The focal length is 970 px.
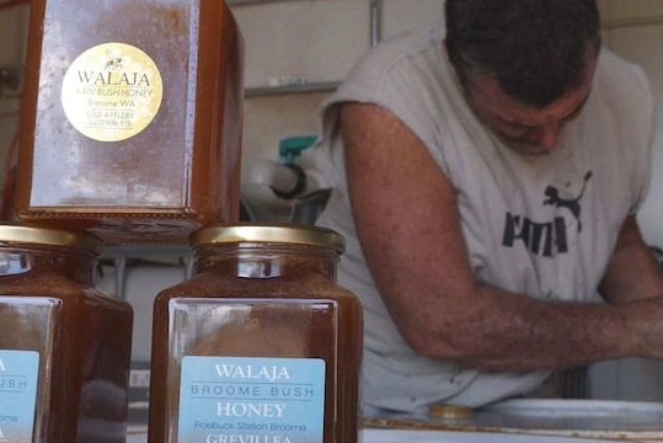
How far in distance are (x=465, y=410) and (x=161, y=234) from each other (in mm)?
724

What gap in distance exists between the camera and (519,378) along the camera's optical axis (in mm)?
1305

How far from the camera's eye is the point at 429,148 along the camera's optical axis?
1.27 metres

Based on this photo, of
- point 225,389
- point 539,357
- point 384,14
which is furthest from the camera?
point 384,14

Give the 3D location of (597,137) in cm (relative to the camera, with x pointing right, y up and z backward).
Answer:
(42, 13, -149)

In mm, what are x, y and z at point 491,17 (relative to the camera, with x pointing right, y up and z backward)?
(200, 254, -1196)

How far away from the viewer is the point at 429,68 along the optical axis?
1343 millimetres

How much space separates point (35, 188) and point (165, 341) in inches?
4.4

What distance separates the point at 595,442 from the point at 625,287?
0.90 metres

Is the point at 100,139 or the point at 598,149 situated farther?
the point at 598,149

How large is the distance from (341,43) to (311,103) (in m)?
0.13

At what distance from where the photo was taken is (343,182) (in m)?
1.41

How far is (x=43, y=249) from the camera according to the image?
43 centimetres

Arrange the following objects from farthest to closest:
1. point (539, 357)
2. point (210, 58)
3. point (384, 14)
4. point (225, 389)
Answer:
point (384, 14) > point (539, 357) > point (210, 58) > point (225, 389)

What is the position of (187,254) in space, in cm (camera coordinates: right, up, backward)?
(-8, -2, -57)

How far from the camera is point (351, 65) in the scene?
1.88 metres

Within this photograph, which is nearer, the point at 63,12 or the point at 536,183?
the point at 63,12

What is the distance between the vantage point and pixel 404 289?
1242mm

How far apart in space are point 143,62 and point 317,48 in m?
1.48

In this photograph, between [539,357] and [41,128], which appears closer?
[41,128]

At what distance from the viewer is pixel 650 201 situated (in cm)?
226

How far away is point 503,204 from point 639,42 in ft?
3.98

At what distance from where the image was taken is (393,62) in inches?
52.4
